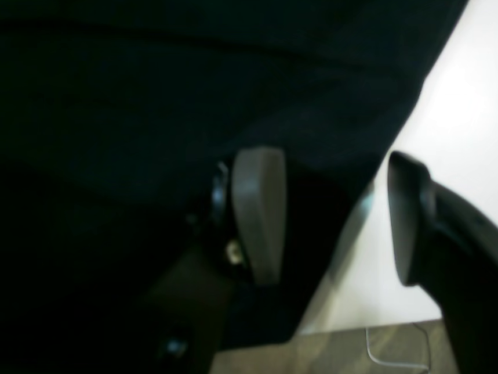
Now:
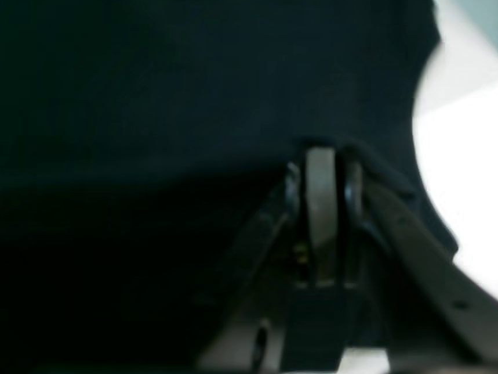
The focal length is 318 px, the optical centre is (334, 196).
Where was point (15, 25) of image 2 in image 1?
out of view
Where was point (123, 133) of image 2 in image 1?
out of view
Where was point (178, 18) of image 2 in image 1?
out of view
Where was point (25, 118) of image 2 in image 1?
out of view
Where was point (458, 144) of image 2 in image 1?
out of view
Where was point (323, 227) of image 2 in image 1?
moved
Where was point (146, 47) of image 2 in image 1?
out of view
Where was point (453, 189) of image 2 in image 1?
out of view
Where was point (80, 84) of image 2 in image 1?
out of view
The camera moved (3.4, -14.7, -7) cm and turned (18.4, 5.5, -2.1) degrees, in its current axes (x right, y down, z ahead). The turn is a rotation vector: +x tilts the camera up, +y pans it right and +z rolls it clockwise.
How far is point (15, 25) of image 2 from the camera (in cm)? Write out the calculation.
In image 1: out of view, so can't triangulate
Estimated depth ≈ 15.2 cm
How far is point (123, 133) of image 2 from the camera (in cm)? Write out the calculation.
In image 1: out of view, so can't triangulate
Estimated depth ≈ 15.8 cm
